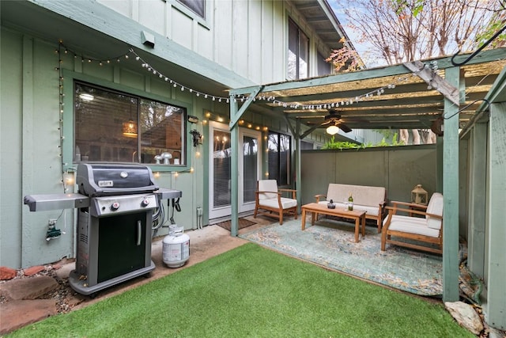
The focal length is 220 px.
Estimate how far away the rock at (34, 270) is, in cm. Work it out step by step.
Endpoints: (23, 274), (44, 266)
Actual size ≈ 26.5 cm
Apparent size = √((44 − 23)² + (274 − 266)²) = 22 px
Distance from the camera = focal length × actual size / apparent size = 220 × 26.5 / 22 = 265.0 cm
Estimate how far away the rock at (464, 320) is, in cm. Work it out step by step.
Endpoints: (448, 301), (478, 335)
Actual size ≈ 39.5 cm
Apparent size = √((478 − 448)² + (335 − 301)²) = 45 px
Distance from the camera = focal length × actual size / apparent size = 220 × 39.5 / 45 = 193.1 cm
